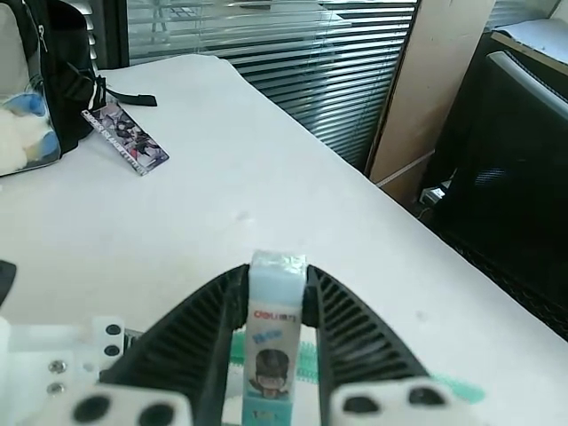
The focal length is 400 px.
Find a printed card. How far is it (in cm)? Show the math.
Pixel: (125, 137)
Edges: (98, 109), (156, 166)
Apparent size = sqrt((156 - 98)^2 + (166 - 109)^2) = 81 px
Real size ≈ 10.1 cm
Depth = focal length * real size / apparent size = 400 * 10.1 / 81 = 49.9 cm
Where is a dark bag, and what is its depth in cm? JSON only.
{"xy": [49, 62], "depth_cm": 42.2}
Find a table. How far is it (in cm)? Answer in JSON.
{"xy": [267, 177], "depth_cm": 55.3}
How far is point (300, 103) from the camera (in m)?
1.101
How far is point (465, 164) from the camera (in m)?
0.673
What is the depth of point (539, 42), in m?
1.414
